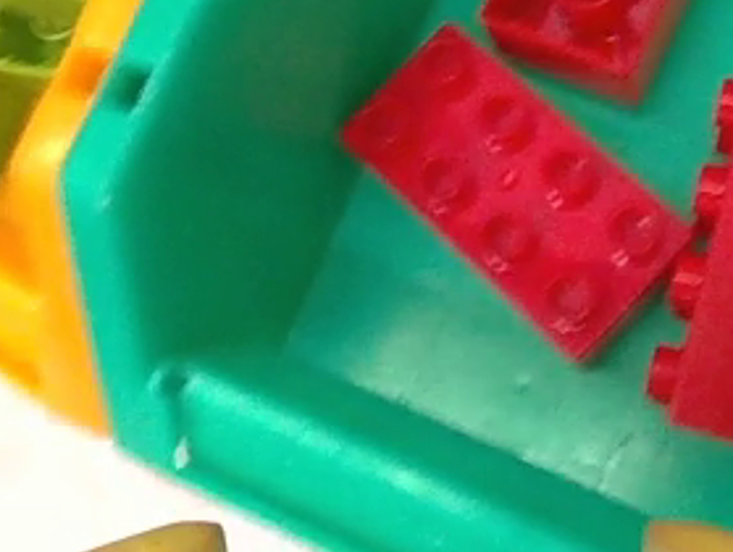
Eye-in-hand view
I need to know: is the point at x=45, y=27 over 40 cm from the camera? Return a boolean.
False

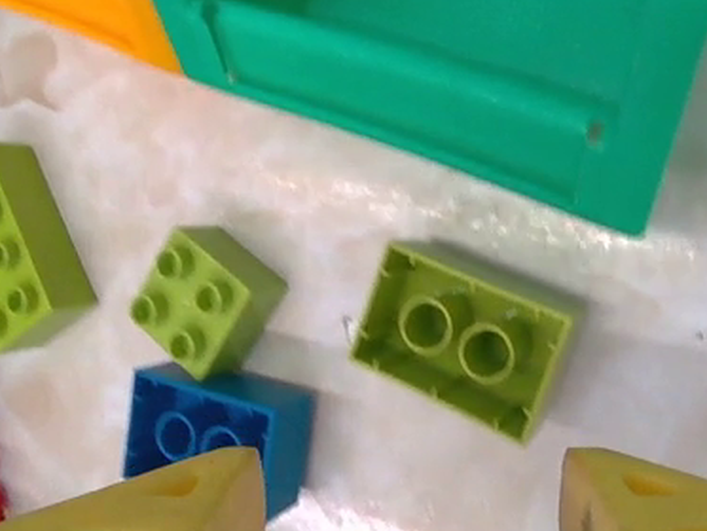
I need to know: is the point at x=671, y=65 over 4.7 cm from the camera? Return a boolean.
True

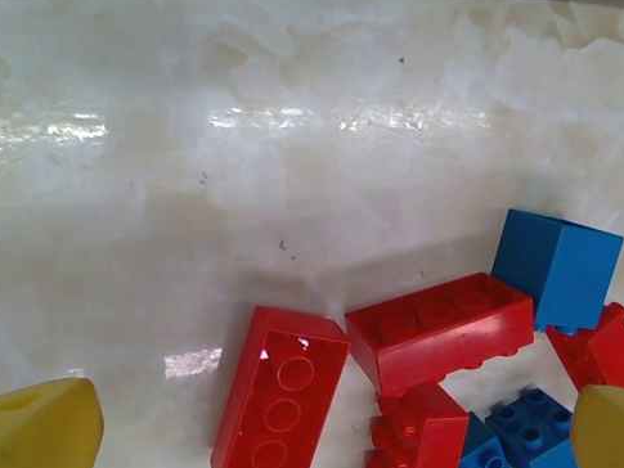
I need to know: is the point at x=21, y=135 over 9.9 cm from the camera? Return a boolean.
True

